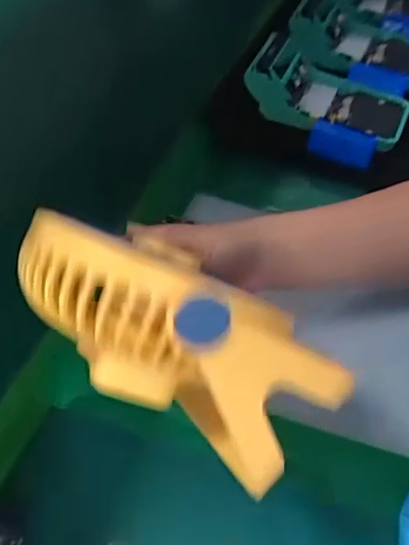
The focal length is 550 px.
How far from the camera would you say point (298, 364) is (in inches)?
10.23

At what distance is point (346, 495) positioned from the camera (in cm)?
39.6

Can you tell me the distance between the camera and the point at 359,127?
56.9 centimetres

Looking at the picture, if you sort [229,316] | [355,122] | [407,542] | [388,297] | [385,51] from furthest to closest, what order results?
1. [385,51]
2. [355,122]
3. [388,297]
4. [407,542]
5. [229,316]

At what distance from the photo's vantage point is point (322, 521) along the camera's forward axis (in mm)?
396

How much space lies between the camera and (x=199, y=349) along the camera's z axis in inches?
9.46

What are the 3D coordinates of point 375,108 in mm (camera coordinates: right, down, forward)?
(185, -178, 585)

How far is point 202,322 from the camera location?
0.784 ft

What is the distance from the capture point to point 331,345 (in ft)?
1.566

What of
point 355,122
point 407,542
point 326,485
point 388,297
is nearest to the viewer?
point 407,542

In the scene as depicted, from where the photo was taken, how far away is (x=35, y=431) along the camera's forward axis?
17.37 inches

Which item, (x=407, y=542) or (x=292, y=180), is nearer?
(x=407, y=542)

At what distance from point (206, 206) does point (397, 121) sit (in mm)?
222

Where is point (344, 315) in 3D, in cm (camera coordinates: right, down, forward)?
(11.9, 3.6, 46.9)

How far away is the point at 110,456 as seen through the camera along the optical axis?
45.7 cm

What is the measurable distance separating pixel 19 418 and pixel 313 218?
0.274 m

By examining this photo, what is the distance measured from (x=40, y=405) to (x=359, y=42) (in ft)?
1.743

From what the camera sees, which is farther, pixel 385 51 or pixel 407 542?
pixel 385 51

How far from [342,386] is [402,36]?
53.3 centimetres

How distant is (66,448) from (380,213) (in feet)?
1.003

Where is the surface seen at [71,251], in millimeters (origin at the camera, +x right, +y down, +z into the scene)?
(-58, -9, 241)

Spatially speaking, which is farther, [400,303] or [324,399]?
[400,303]

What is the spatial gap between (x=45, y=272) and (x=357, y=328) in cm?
30.4
